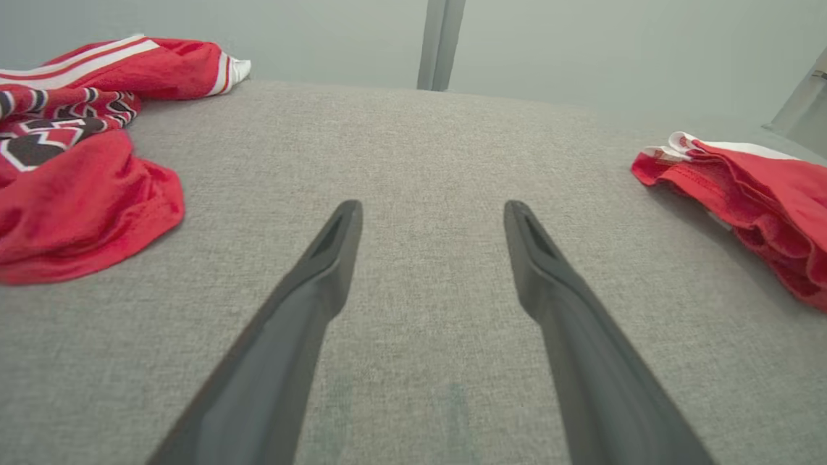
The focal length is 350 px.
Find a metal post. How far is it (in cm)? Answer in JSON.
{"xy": [446, 15], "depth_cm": 66.4}
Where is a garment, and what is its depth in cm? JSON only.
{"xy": [770, 204], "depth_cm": 21.9}
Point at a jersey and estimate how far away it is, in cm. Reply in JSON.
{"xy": [52, 160], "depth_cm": 17.1}
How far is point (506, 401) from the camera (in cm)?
15.1
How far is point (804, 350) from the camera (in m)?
0.192
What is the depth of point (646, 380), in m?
0.058
